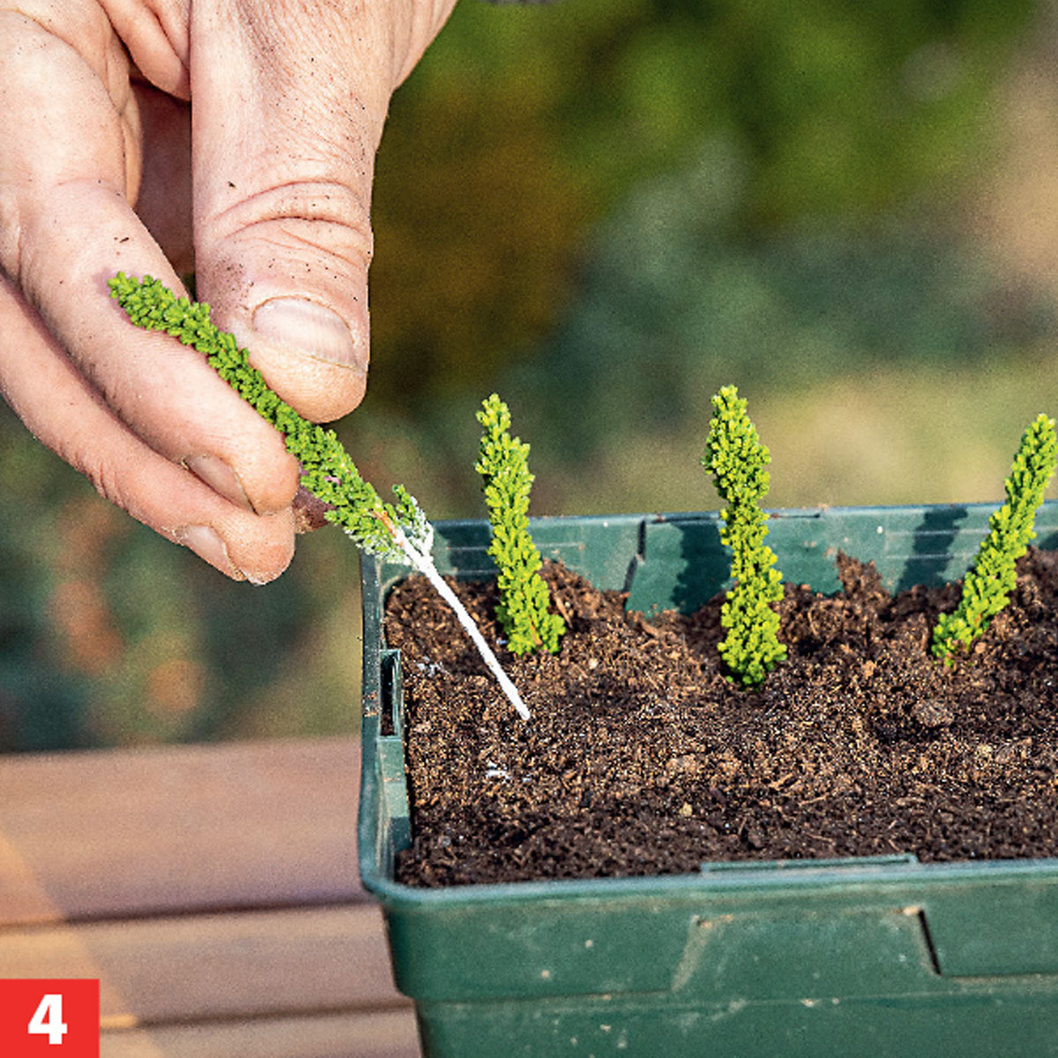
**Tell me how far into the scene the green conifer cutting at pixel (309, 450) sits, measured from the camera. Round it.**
23 cm

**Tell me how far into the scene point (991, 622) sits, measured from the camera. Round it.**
26 cm

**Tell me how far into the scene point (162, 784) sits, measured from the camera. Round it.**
31 cm

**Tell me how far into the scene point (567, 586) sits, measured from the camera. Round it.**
27 cm

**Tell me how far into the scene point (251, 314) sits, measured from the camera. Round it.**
23 cm

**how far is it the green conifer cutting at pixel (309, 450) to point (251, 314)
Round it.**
2 cm

